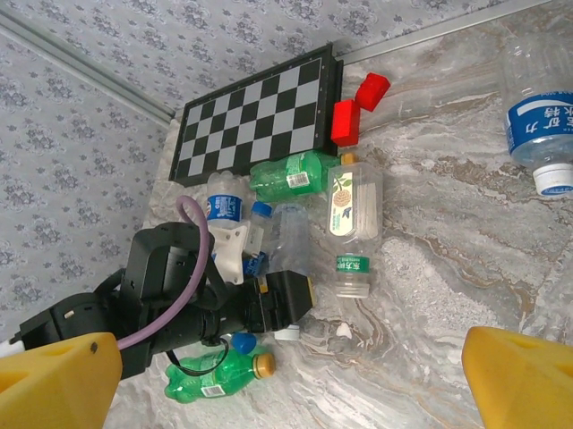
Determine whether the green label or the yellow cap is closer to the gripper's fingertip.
The green label.

